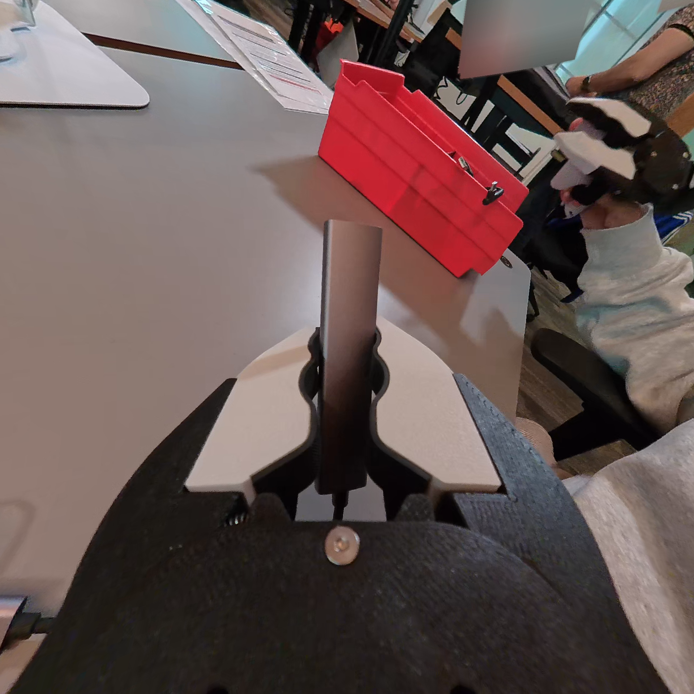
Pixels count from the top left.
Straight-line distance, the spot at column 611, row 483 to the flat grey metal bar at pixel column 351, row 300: 34 cm.
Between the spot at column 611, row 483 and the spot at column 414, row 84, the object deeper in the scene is the spot at column 414, row 84.
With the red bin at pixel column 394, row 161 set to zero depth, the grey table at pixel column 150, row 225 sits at -15 cm.
